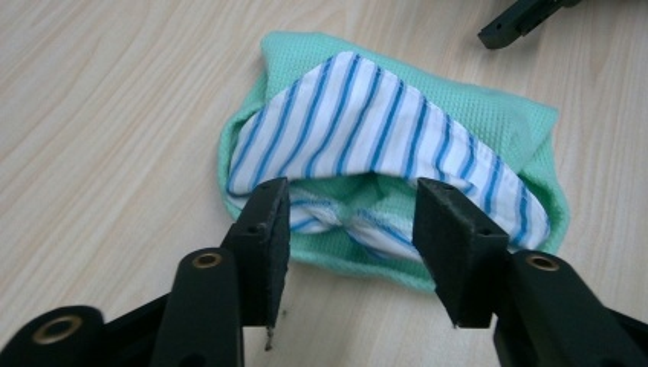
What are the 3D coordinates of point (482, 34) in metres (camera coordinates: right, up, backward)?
(0.096, 0.089, -0.196)

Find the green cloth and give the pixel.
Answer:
(489, 115)

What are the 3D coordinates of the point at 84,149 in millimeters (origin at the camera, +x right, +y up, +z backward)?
(-134, 19, -185)

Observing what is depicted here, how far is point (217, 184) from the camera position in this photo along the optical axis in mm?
178

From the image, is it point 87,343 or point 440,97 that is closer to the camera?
point 87,343

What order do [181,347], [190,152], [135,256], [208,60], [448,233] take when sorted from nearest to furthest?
[181,347], [448,233], [135,256], [190,152], [208,60]

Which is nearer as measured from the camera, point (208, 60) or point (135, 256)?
point (135, 256)

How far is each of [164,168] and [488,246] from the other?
0.545ft

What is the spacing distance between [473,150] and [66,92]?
0.762 ft

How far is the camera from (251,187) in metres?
0.155

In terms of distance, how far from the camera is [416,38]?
0.220 metres

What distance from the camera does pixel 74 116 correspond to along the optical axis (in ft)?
0.632

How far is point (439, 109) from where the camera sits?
151 millimetres

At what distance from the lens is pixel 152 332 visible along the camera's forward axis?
63 mm

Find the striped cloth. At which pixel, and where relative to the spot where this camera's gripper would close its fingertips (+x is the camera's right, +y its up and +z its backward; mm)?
(367, 130), offset (9, 30, -34)

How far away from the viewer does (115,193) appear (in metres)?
0.175

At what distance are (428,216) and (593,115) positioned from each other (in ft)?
0.593

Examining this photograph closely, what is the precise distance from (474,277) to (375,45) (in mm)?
183

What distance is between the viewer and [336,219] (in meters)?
0.149
